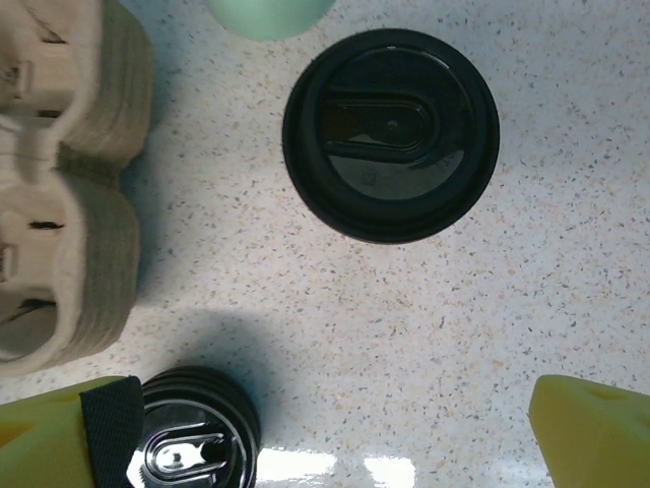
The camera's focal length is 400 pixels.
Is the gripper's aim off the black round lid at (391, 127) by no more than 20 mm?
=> no
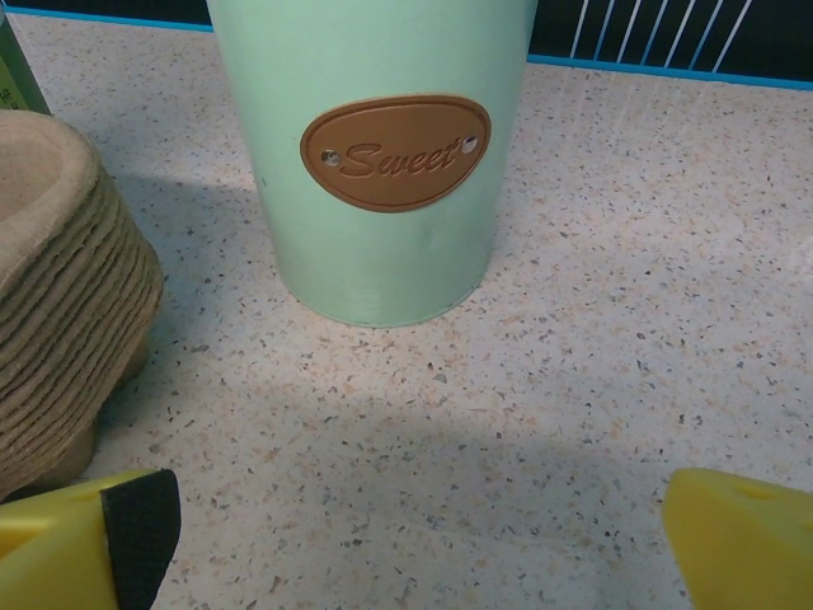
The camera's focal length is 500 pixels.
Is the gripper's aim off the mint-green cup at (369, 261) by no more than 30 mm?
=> yes
